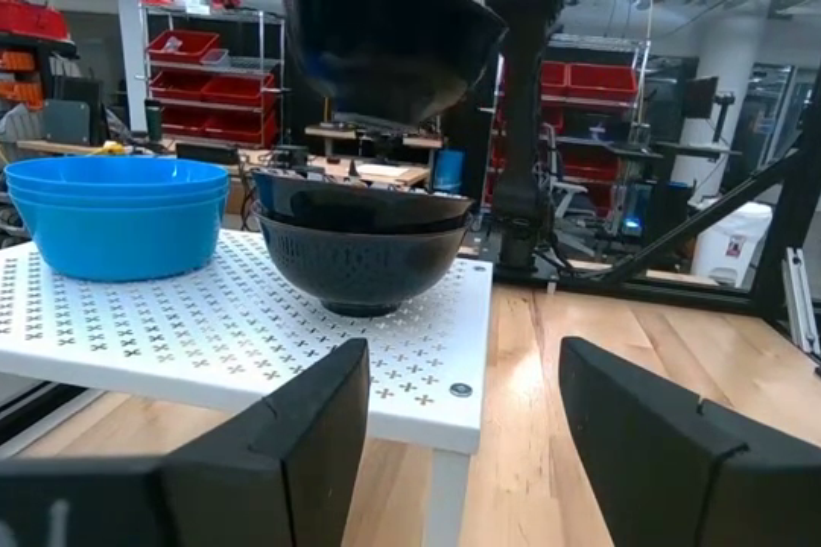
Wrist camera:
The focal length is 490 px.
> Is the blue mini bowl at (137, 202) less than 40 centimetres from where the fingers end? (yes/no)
yes
